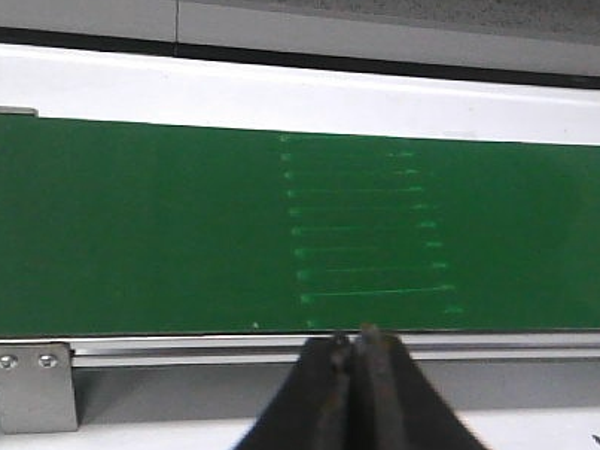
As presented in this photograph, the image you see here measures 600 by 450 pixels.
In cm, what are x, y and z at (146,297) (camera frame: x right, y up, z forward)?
(-6.9, -3.3, 33.7)

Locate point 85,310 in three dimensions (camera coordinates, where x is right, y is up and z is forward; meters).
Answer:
(-0.093, -0.037, 0.327)

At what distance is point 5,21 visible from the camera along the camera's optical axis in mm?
571

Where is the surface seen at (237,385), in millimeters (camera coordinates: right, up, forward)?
(-33, -85, 391)

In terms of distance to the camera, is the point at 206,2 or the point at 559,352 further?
the point at 206,2

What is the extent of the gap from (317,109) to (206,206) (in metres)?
0.218

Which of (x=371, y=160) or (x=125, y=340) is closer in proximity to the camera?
(x=125, y=340)

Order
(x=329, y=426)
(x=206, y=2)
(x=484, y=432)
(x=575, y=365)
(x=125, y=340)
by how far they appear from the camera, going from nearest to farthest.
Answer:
(x=329, y=426) → (x=125, y=340) → (x=484, y=432) → (x=575, y=365) → (x=206, y=2)

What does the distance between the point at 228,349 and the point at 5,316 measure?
9.4 centimetres

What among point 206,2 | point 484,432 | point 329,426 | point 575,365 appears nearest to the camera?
point 329,426

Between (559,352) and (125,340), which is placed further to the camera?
(559,352)

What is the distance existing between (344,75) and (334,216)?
0.257 m

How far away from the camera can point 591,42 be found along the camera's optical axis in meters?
0.617

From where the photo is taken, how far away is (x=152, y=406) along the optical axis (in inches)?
14.83

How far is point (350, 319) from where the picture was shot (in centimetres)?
34.2

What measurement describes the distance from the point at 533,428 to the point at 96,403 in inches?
9.09

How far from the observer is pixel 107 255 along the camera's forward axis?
1.152 feet

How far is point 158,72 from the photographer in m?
0.578

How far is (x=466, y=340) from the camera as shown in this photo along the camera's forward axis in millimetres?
347

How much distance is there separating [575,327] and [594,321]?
13mm

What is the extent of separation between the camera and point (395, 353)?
0.108 m

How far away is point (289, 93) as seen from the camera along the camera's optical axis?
58.4 cm

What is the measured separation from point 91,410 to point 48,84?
10.79 inches
